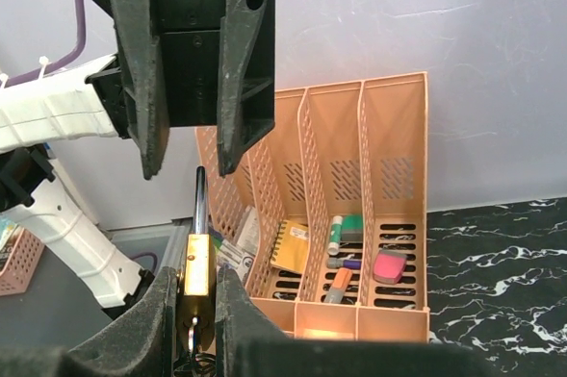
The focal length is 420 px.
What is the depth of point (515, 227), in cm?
65.8
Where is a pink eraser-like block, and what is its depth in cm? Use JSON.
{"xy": [389, 267], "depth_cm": 64.4}
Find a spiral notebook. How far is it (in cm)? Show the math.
Location: (290, 244)
Edge pixels: (275, 242), (308, 250)
Size in pixels = √((308 - 275)² + (250 - 242)²) = 34 px
Actual size ≈ 5.9 cm
Distance = focal length · actual size / size in pixels = 420 · 5.9 / 34 = 72.9 cm
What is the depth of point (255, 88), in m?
0.21
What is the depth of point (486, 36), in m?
0.58
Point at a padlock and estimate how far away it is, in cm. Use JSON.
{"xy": [198, 267], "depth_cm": 13.0}
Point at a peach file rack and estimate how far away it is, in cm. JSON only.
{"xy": [393, 126], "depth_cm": 61.2}
